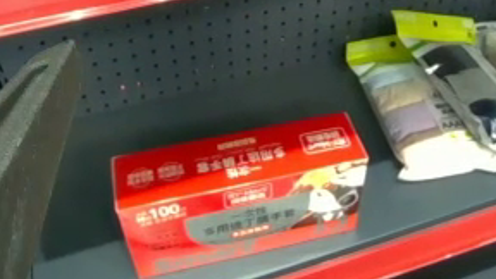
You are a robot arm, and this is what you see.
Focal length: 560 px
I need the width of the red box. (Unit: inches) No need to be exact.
5 inches

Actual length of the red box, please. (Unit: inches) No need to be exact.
9 inches

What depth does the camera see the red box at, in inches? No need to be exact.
20 inches

